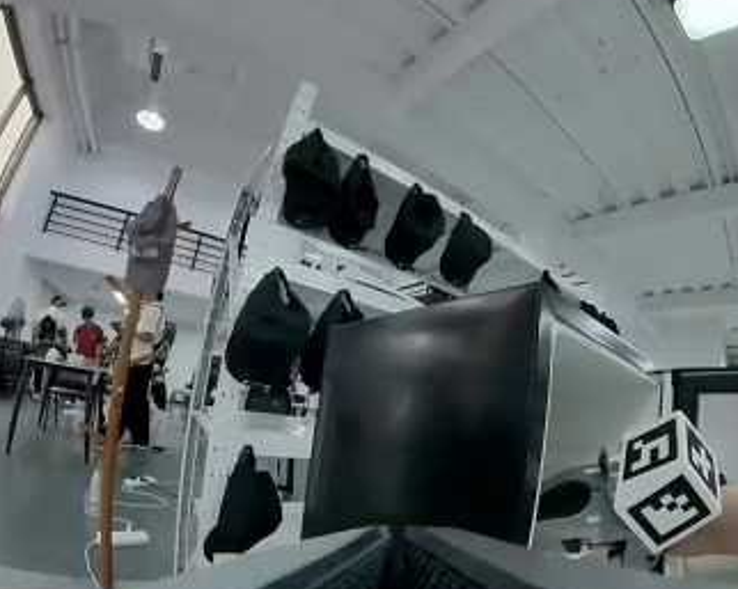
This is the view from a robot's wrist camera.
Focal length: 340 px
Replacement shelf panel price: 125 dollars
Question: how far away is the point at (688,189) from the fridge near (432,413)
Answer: about 305 cm

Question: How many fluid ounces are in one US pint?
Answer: There are 16 US fluid ounces in one US pint.

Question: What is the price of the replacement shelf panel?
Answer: 125 dollars

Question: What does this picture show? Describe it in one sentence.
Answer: An indoor space with dark cloth-like items on a white shelving rack, a large black-fronted box in front of it, a cube with black-and-white markers on the right, and people near tables in the background.

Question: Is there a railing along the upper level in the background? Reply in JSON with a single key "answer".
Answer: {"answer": "yes"}

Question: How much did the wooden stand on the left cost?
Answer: I can't tell the wooden stand's cost from the photo.

